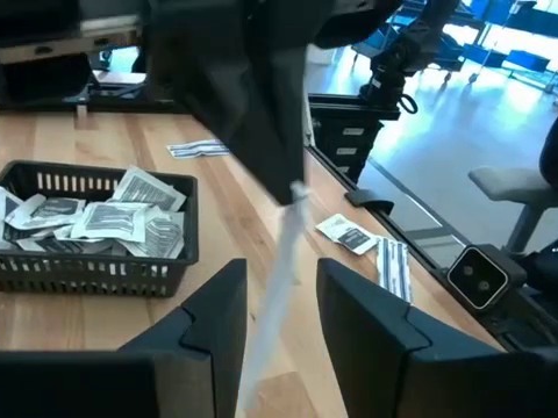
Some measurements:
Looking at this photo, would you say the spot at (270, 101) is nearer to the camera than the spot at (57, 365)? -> no
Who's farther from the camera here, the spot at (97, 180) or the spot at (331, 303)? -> spot at (97, 180)
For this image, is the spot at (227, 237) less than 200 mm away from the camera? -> no
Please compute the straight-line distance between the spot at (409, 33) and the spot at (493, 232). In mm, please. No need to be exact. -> 1913
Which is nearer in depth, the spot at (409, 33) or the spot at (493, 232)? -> spot at (409, 33)
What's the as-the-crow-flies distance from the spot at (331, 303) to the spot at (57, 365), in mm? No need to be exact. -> 69
